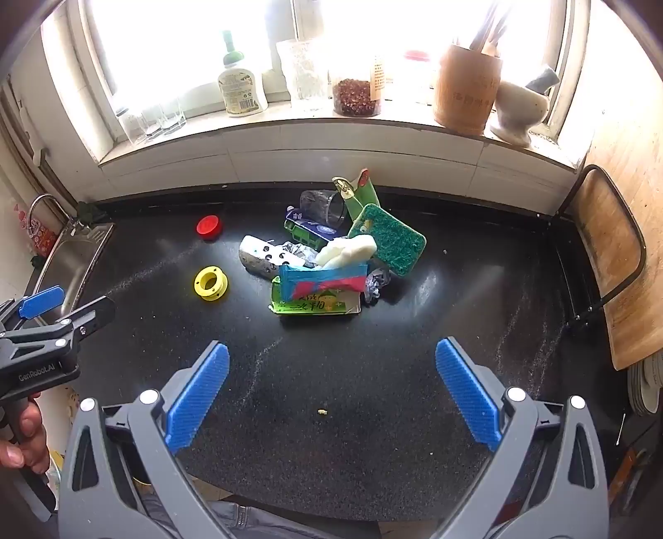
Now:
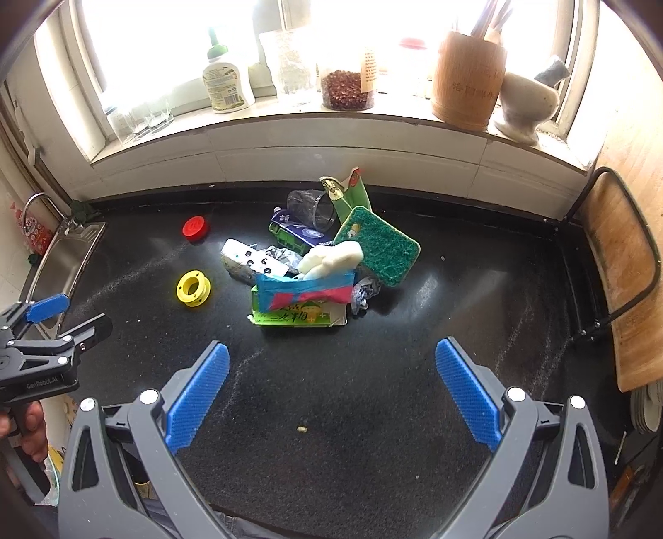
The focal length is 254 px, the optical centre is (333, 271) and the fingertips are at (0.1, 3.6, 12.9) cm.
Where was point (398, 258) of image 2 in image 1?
[407, 250]
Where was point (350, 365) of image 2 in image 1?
[366, 350]
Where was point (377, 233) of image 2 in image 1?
[388, 227]
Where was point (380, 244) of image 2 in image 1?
[390, 238]
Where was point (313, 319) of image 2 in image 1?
[330, 307]
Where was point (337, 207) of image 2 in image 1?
[349, 205]
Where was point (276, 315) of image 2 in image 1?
[295, 305]
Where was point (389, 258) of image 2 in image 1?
[398, 250]
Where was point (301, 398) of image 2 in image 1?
[320, 383]
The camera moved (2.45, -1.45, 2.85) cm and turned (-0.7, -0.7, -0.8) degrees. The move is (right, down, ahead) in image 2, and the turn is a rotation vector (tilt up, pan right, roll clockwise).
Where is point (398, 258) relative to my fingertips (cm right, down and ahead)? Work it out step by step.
Same point in image 1: (407, 250)
Lens distortion: small
Corrected for the turn = (407, 250) rotated by (0.7, 0.7, 0.8) degrees = (411, 248)
Shift in x = 411 − 398 = 13 px
Pixels from centre = 411 − 333 = 78 px
Depth = (focal length × move right − pixels from centre × move ahead) / shift = (254 × 2.45 − 78 × 2.85) / 13 = (622.3 − 222.3) / 13 = 400 / 13 = 30.8 cm
Right of the camera = (x − centre x) × depth / focal length = (398 − 333) × 30.8 / 254 = 7.9 cm
Down from the camera = (y − centre y) × depth / focal length = (258 − 271) × 30.8 / 254 = -1.6 cm
From the fingertips = (right, down, depth) − fingertips = (7.9, -1.6, 30.8) − (0.1, 3.6, 12.9) = (7.8, -5.2, 17.9) cm
If I closed now, would that point be between the fingertips? no
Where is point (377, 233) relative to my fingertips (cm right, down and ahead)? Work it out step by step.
Same point in image 1: (388, 227)
Lens distortion: small
Corrected for the turn = (388, 227) rotated by (0.7, 0.7, 0.8) degrees = (392, 224)
Shift in x = 392 − 377 = 15 px
Pixels from centre = 392 − 333 = 59 px
Depth = (focal length × move right − pixels from centre × move ahead) / shift = (254 × 2.45 − 59 × 2.85) / 15 = (622.3 − 168.15) / 15 = 454.15 / 15 = 30.3 cm
Right of the camera = (x − centre x) × depth / focal length = (377 − 333) × 30.3 / 254 = 5.2 cm
Down from the camera = (y − centre y) × depth / focal length = (233 − 271) × 30.3 / 254 = -4.5 cm
From the fingertips = (right, down, depth) − fingertips = (5.2, -4.5, 30.3) − (0.1, 3.6, 12.9) = (5.1, -8.1, 17.4) cm
If I closed now, would that point be between the fingertips? no
